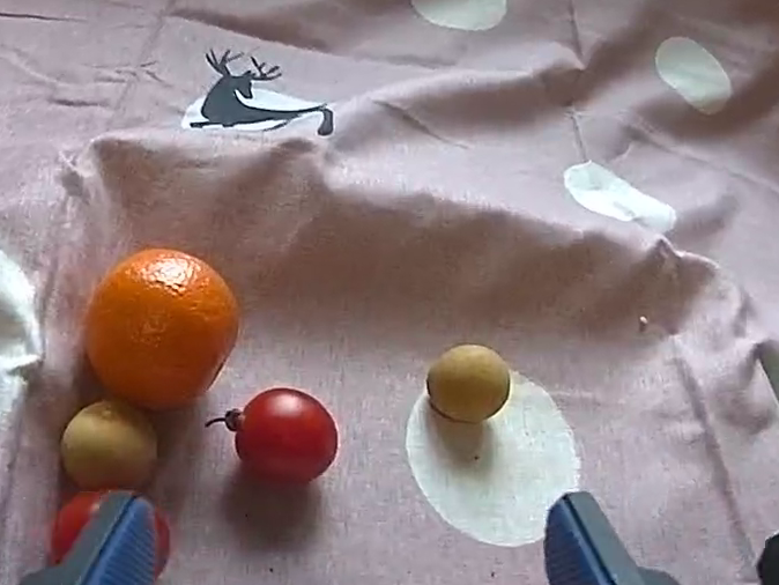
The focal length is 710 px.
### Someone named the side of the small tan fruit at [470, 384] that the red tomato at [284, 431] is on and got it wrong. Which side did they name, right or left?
right

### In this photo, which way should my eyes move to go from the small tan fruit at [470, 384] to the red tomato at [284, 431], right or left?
left

